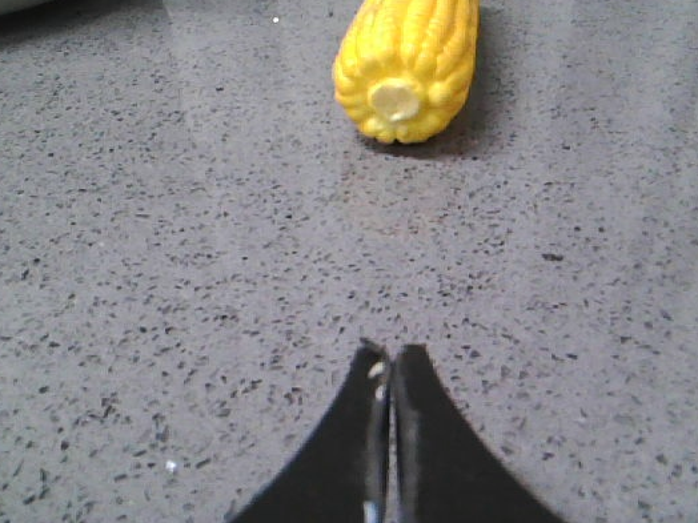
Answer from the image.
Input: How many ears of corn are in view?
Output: There is one ear of corn in view.
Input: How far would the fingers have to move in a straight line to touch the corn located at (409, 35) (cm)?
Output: About 14.4 cm straight-line.
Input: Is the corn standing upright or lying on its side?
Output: The corn is lying on its side on the speckled surface.
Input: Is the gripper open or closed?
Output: It looks closed.
